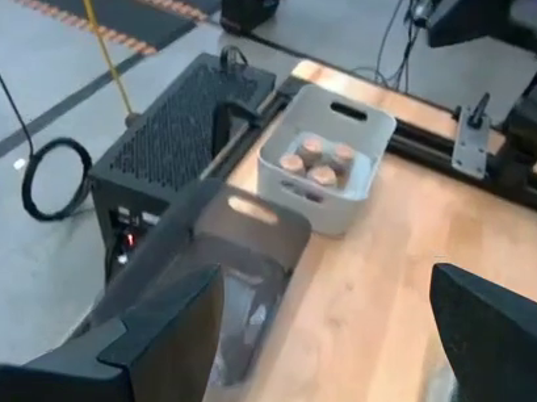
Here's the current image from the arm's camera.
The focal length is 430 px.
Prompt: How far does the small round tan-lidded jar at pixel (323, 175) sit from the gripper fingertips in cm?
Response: 41.6 centimetres.

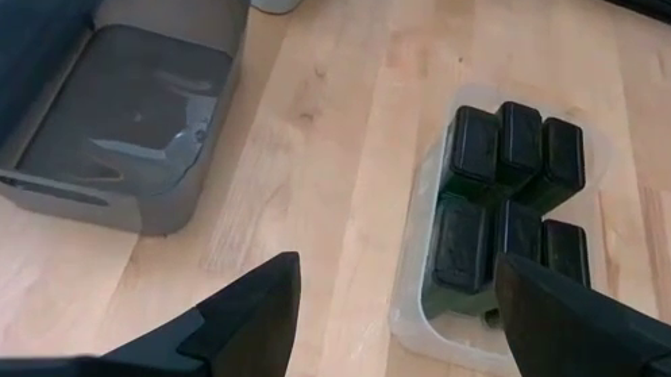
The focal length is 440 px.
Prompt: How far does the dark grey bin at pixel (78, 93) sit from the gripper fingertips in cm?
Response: 33.6 centimetres.

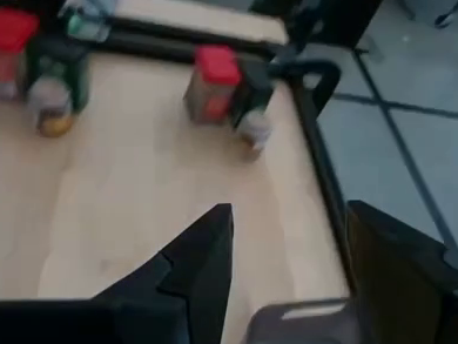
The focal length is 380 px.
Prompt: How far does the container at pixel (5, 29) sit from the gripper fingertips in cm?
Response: 41.2 centimetres.

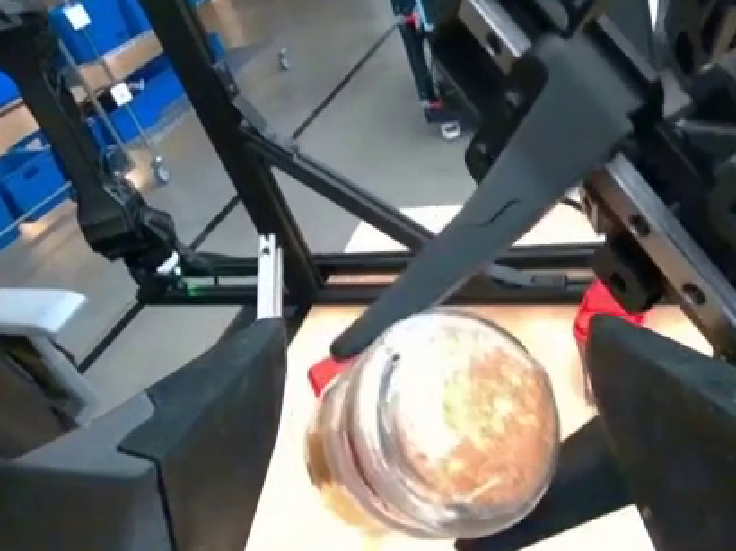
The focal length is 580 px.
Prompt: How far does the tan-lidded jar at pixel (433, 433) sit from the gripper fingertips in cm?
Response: 2.3 centimetres.

